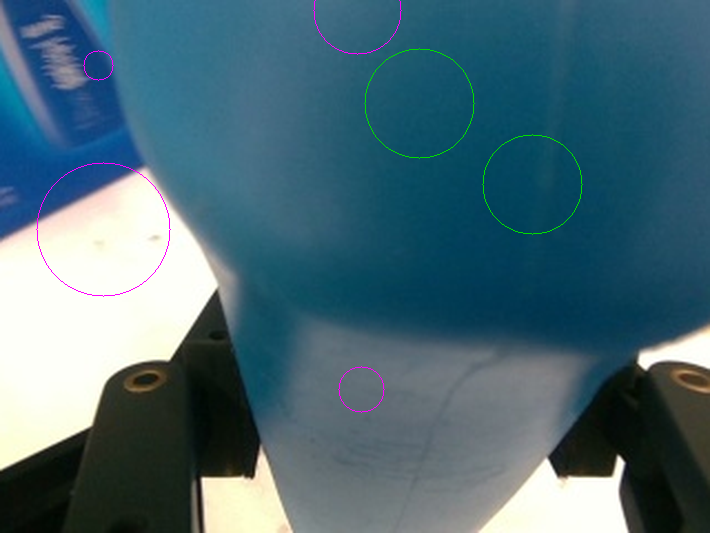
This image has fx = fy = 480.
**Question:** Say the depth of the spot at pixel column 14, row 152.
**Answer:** 32.4cm

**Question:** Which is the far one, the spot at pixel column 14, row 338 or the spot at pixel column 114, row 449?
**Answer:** the spot at pixel column 14, row 338

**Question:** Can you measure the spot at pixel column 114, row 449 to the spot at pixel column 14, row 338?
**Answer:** 32.6cm

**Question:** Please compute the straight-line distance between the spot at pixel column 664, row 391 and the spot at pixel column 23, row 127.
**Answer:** 38.2cm

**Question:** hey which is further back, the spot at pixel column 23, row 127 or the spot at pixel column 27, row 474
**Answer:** the spot at pixel column 23, row 127

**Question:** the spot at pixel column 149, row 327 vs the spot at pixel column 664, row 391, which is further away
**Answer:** the spot at pixel column 149, row 327

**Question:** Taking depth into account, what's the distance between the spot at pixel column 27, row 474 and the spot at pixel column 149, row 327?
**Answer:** 27.5cm

